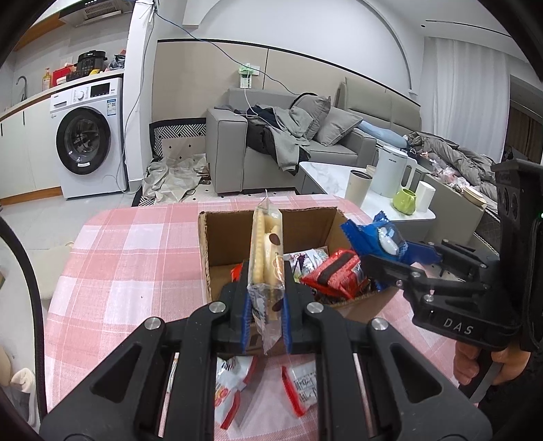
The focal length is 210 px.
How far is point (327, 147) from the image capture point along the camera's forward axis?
2011 millimetres

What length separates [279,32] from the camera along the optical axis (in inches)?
67.00

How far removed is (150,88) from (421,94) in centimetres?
426.9

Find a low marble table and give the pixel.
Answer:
(327,168)

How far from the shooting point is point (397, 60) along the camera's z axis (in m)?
2.234

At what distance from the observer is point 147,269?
1.231ft

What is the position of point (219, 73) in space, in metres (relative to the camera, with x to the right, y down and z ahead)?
(-0.541, -1.543, 1.783)

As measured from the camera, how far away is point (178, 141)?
2.042m

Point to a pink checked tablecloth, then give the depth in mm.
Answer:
(134, 258), 390 mm

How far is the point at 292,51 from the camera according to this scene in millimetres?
1863

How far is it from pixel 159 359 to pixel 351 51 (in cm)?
326.4

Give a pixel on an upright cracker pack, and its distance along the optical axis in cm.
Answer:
(267, 251), 10.9 cm

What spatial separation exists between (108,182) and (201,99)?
1287 mm

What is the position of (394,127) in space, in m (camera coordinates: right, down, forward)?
(1.958, -1.452, 2.684)

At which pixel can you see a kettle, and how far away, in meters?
(392,175), 1.079 meters

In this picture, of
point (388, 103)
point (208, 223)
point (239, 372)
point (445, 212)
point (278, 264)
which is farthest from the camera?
point (388, 103)

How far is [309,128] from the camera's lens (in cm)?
195.6

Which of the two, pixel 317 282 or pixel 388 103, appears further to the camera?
pixel 388 103

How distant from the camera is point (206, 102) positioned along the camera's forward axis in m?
1.911

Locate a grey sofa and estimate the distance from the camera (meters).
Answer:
[261,169], 1.758 meters

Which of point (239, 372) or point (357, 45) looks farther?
point (357, 45)

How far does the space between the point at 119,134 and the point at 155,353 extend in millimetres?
2044
